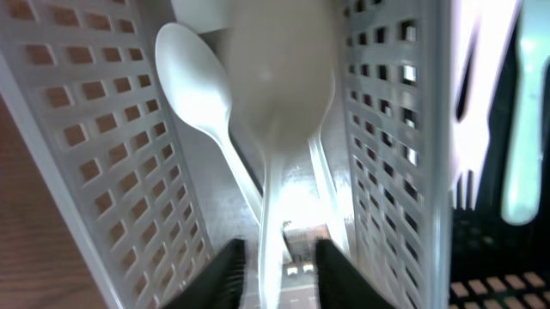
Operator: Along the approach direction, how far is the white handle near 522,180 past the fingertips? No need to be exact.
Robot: 8 centimeters.
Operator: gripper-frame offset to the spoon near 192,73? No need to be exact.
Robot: Left: 5 centimeters, up: 4 centimeters, forward: 9 centimeters.
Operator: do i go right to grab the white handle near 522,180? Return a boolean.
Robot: True
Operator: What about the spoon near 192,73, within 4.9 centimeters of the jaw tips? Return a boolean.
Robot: False
